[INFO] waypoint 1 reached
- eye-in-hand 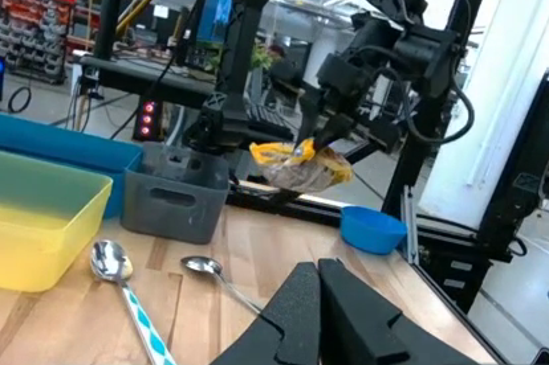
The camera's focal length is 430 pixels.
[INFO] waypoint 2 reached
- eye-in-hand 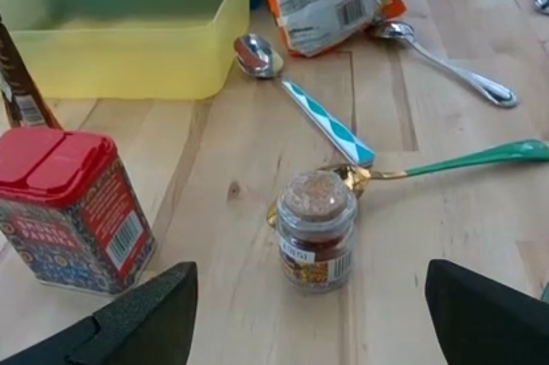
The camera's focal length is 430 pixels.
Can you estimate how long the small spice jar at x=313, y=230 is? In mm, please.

I'd say 64 mm.

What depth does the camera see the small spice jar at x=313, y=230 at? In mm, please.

The depth is 200 mm.

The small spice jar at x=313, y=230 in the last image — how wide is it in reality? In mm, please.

It's about 38 mm across.

